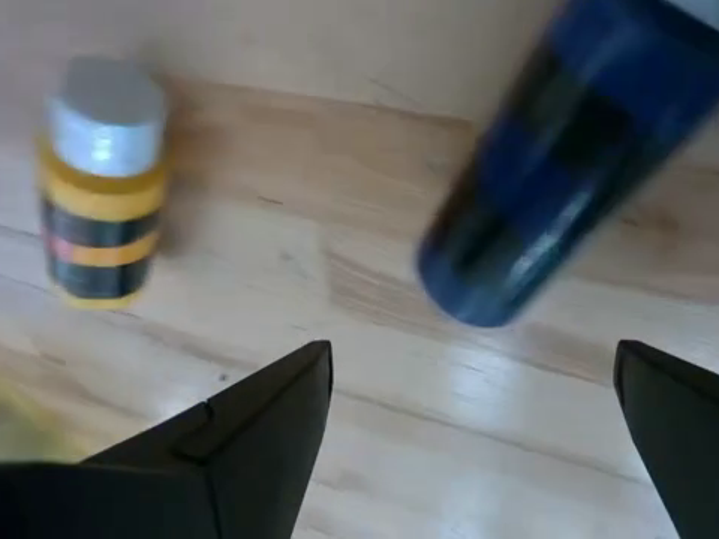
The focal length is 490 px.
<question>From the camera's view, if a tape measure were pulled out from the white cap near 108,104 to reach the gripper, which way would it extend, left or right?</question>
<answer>right</answer>
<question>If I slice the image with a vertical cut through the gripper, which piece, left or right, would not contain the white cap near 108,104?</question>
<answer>right</answer>
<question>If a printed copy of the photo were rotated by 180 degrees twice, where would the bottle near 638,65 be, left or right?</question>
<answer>right</answer>
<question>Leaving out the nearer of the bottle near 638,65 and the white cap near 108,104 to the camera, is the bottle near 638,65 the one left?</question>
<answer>no</answer>
